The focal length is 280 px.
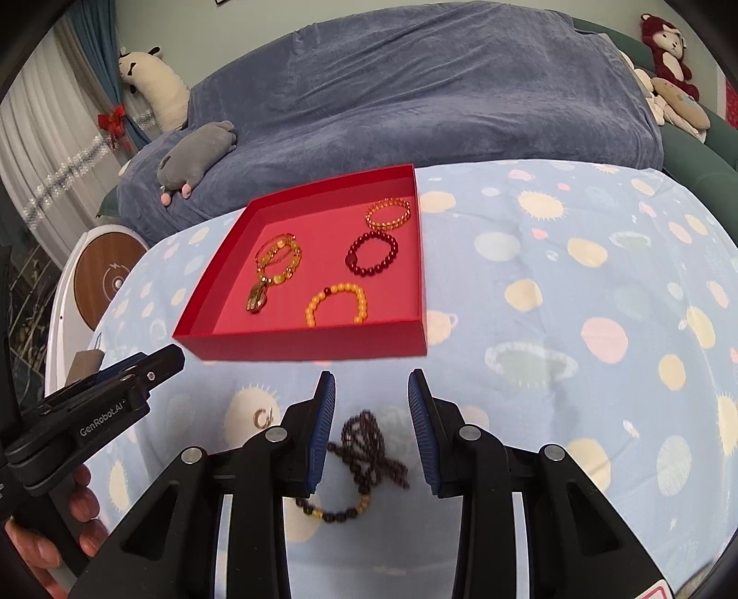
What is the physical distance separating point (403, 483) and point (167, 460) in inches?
9.14

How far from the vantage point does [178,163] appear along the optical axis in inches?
33.79

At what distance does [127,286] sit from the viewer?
481 millimetres

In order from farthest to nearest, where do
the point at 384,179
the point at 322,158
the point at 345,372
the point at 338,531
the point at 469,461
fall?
1. the point at 322,158
2. the point at 384,179
3. the point at 345,372
4. the point at 338,531
5. the point at 469,461

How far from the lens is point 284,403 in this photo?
22.0 cm

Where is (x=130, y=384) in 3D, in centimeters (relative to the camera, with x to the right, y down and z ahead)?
(-11.0, 3.4, 9.3)

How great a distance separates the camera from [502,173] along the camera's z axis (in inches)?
14.11

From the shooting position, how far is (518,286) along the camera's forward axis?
0.233 m

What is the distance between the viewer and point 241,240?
35.6cm

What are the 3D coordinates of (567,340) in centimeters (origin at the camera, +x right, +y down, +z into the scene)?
(15.7, 2.4, 18.8)

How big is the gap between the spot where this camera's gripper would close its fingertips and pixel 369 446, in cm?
8.0

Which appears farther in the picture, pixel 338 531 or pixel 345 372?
pixel 345 372

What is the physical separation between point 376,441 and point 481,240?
0.222 meters

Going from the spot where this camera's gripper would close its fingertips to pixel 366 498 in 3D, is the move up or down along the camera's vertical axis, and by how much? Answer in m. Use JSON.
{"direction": "down", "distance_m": 0.088}

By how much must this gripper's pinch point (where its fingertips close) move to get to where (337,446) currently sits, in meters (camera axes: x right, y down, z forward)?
(-0.025, 0.062, 0.060)

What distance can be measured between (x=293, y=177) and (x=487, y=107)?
0.686 metres

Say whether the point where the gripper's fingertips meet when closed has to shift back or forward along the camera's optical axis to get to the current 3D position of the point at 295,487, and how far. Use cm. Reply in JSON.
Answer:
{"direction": "back", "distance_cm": 6.6}

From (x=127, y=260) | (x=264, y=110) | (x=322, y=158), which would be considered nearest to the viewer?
(x=322, y=158)

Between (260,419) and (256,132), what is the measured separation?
1.366 meters

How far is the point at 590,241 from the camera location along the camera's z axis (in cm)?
24.1

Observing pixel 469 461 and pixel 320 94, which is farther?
pixel 320 94

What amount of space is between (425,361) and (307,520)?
150 millimetres

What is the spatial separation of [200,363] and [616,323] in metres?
0.416

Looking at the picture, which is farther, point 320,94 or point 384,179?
point 320,94

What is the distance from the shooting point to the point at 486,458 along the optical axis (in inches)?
2.57

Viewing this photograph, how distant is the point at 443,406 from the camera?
0.094 meters

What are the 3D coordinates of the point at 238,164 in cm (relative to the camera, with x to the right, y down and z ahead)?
(-49.2, -54.3, 88.2)
